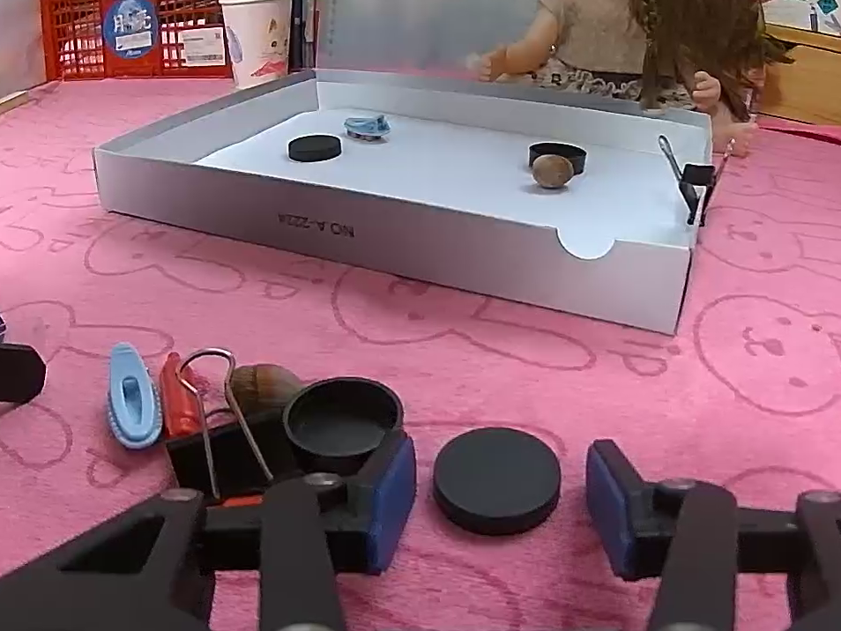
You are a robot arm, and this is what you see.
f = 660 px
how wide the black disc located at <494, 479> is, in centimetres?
3.0 cm
